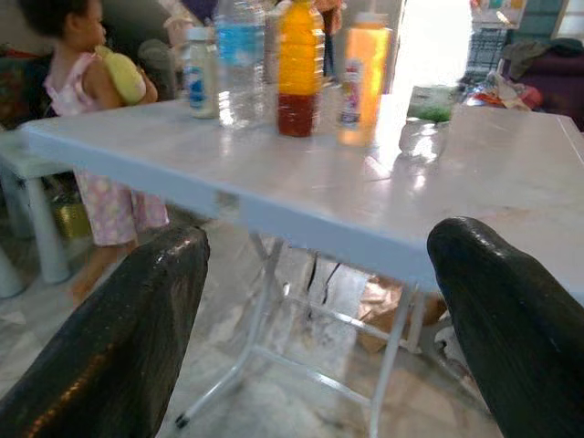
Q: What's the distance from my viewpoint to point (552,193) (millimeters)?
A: 404 mm.
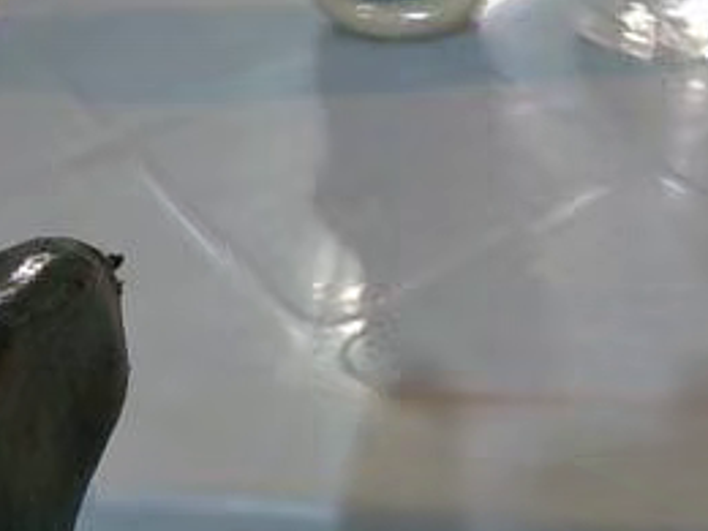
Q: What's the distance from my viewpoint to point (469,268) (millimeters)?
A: 245 mm.
